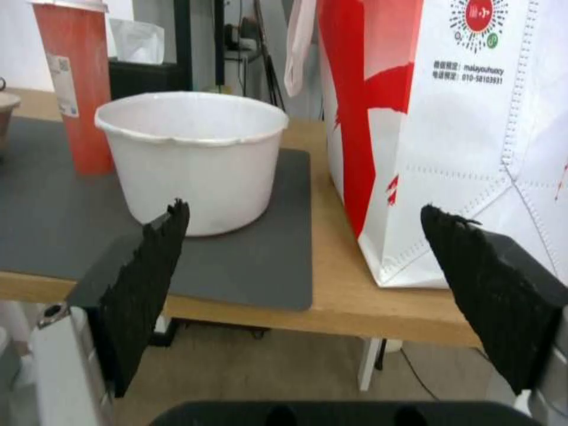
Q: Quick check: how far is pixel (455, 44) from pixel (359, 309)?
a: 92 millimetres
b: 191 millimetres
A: b
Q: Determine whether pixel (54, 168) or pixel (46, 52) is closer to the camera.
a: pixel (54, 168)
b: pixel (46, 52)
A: b
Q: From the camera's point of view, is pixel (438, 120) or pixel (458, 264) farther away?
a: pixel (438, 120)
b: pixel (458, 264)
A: a
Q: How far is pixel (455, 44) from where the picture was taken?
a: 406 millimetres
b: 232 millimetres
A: b
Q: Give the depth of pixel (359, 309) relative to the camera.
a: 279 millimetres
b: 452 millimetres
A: a
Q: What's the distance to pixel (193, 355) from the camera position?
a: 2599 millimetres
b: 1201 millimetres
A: b
